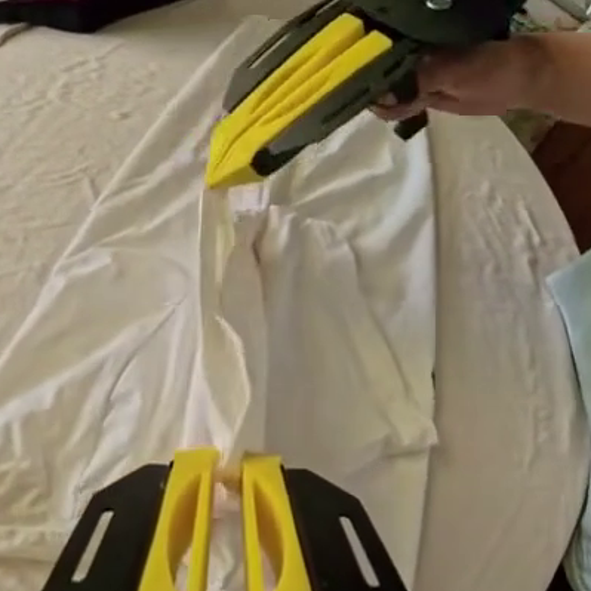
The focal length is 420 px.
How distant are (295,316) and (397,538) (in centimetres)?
17.0

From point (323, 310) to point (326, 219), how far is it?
106mm

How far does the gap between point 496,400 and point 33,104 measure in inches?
21.80

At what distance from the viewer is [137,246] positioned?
31.3 cm

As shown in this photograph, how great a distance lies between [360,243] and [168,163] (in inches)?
7.23

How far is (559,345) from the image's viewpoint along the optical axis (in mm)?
425

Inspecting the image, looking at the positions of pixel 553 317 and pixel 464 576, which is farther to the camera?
pixel 553 317

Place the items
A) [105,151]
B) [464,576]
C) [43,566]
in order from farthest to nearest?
1. [105,151]
2. [464,576]
3. [43,566]

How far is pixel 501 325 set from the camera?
401mm

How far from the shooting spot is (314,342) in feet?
0.994

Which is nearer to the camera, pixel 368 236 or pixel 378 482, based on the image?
pixel 378 482

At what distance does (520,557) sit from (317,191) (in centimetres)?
36.6

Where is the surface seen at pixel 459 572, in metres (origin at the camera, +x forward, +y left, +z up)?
(0.247, -0.129, -0.186)

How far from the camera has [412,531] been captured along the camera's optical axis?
245mm

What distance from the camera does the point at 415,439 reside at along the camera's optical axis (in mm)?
273

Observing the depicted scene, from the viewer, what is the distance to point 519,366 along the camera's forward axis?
380 millimetres

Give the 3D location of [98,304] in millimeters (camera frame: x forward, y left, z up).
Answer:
(268, 131, 0)

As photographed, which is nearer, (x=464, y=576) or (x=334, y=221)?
(x=464, y=576)

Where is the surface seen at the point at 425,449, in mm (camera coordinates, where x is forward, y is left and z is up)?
(279, -95, -102)

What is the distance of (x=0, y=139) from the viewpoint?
364 millimetres

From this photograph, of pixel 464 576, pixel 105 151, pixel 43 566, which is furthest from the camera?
pixel 105 151

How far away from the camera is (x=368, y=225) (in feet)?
1.331

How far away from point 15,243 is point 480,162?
578 mm
